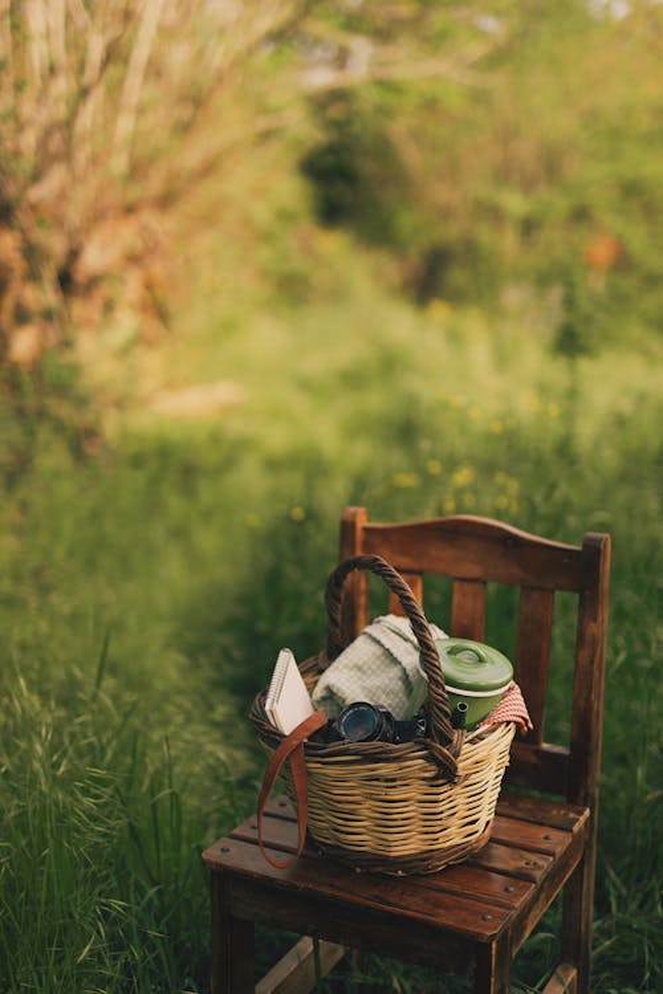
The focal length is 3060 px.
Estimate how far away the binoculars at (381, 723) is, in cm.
365.2
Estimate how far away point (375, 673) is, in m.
3.721
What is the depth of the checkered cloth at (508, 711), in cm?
371.4
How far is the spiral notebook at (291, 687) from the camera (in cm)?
368.8
